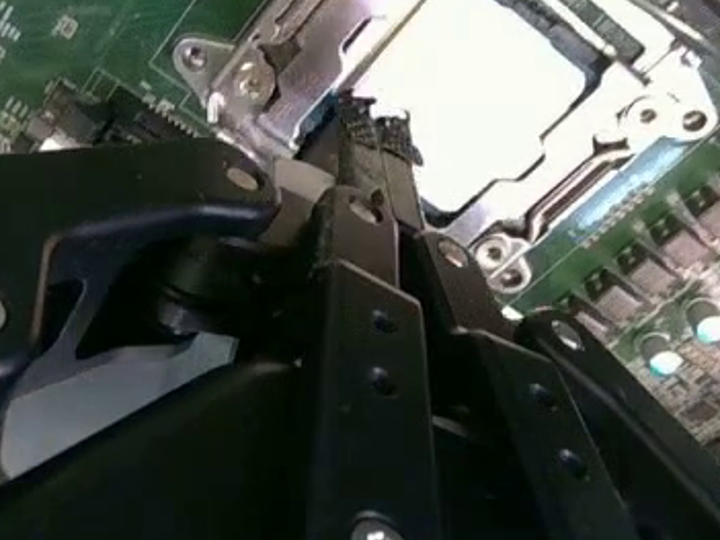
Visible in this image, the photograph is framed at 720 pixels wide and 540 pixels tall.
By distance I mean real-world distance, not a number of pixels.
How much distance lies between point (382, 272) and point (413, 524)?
46 mm

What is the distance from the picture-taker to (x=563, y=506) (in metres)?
0.079

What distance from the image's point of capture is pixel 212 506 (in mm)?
69

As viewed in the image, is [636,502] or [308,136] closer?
[636,502]

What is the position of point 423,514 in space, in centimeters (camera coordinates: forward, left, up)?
(7.0, -0.5, -2.0)

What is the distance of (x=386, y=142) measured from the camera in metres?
0.151

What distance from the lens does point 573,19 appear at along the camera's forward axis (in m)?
0.159

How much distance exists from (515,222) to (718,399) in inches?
3.42

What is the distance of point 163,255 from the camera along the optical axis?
0.103m

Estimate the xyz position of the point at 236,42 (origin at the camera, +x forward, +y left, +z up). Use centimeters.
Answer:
(16.7, 2.6, 4.8)

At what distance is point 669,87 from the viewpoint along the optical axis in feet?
0.570

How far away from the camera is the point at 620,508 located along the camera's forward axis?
0.275 feet

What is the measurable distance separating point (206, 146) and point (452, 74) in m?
0.070

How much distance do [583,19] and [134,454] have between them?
0.435 feet

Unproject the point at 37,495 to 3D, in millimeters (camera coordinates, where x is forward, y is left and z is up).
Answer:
(62, 24, -17)

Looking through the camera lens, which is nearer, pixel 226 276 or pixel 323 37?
pixel 226 276

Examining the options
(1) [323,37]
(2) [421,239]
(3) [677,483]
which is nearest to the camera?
(3) [677,483]

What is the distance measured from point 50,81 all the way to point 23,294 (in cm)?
11.4

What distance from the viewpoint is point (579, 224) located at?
0.645 ft

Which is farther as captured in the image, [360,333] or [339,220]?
[339,220]

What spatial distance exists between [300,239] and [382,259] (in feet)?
0.041

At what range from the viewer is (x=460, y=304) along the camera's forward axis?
0.114 meters

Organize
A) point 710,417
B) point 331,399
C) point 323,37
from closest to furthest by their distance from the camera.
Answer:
point 331,399 → point 323,37 → point 710,417
